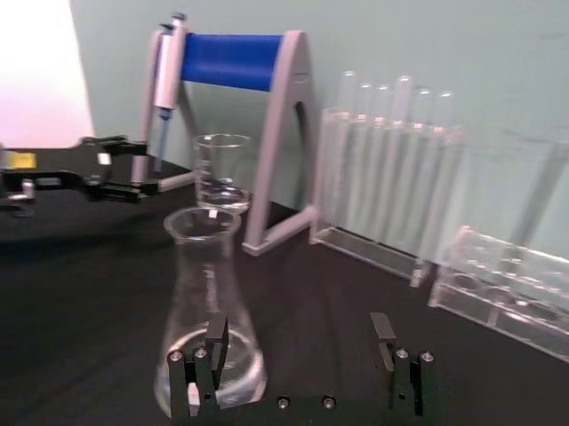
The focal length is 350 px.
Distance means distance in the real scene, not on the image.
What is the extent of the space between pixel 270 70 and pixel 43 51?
0.817m

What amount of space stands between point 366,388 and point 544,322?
8.61 inches

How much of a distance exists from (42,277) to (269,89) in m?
0.348

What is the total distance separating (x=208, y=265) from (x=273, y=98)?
0.270 meters

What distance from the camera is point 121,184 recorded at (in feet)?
1.256

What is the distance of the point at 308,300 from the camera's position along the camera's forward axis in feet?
1.271

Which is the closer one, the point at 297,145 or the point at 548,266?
the point at 548,266

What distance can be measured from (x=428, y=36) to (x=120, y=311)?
1.477ft

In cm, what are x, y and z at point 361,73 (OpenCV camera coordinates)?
(10.5, -18.6, 46.1)

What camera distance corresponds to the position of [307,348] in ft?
1.065

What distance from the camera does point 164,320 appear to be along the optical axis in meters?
0.345

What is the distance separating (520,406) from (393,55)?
1.260 feet

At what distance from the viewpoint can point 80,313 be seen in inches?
13.71

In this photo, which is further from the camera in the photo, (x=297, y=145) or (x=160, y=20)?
(x=160, y=20)

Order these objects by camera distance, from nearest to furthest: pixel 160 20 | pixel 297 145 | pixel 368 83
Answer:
pixel 368 83 < pixel 297 145 < pixel 160 20

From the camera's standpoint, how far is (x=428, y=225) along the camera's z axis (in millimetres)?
452

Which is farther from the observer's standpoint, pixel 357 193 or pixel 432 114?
pixel 357 193

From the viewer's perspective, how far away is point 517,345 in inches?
13.27

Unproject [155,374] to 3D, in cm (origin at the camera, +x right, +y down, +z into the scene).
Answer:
(-10.5, 13.4, 28.8)

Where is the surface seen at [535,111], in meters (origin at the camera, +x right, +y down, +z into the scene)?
(0.258, -0.104, 0.353)

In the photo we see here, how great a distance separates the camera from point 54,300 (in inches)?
14.34

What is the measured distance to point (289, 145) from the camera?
1.902 ft

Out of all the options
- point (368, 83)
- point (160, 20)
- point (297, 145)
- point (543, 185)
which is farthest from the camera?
point (160, 20)
